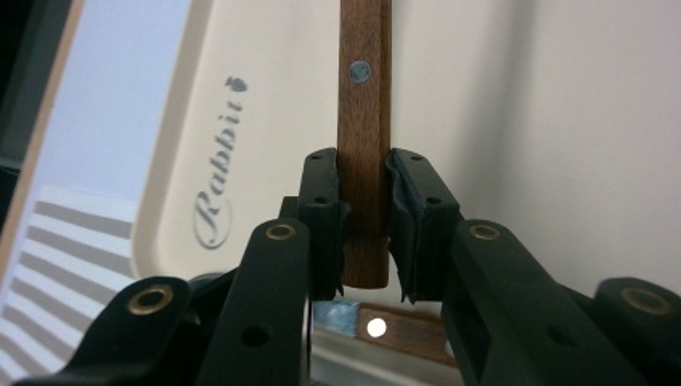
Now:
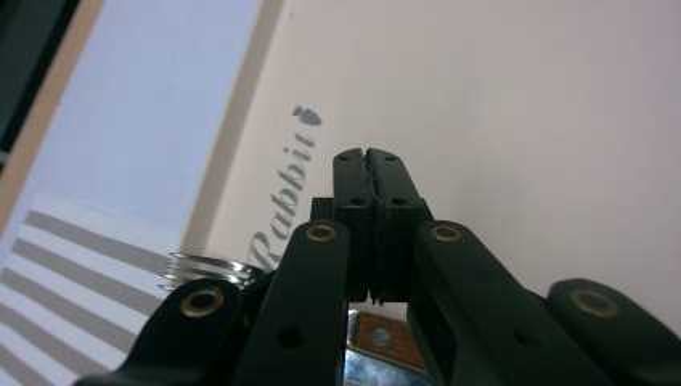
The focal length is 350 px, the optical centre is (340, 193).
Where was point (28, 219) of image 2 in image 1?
[36, 210]
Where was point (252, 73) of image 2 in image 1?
[193, 53]
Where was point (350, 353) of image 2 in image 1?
hidden
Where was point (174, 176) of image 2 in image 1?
[139, 154]
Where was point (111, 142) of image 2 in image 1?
[92, 133]
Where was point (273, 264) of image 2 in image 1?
[212, 217]
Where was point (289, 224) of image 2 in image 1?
[223, 180]
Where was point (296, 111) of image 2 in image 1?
[228, 82]
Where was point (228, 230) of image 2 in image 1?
[179, 194]
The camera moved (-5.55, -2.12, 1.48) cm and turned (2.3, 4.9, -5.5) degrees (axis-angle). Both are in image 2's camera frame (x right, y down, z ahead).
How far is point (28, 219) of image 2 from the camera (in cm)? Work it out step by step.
Same point in image 1: (36, 210)
Lens distortion: small
Without the rotation = (36, 210) rotated by (-2.3, -4.9, 5.5) degrees = (-22, 193)
Shift in x = -22 - 28 = -50 px
Pixels from centre = -22 - 340 = -362 px
Depth = (focal length × move right - pixels from centre × move ahead) / shift = (350 × (-5.55) - (-362) × 1.48) / (-50) = (-1942.5 - (-535.76)) / (-50) = -1406.74 / (-50) = 28.1 cm
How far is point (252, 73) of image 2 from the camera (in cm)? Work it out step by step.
Same point in image 1: (193, 53)
Lens distortion: small
Without the rotation = (193, 53) rotated by (-2.3, -4.9, 5.5) degrees = (173, 49)
Shift in x = 173 - 252 = -79 px
Pixels from centre = 173 - 340 = -167 px
Depth = (focal length × move right - pixels from centre × move ahead) / shift = (350 × (-5.55) - (-167) × 1.48) / (-79) = (-1942.5 - (-247.16)) / (-79) = -1695.34 / (-79) = 21.5 cm
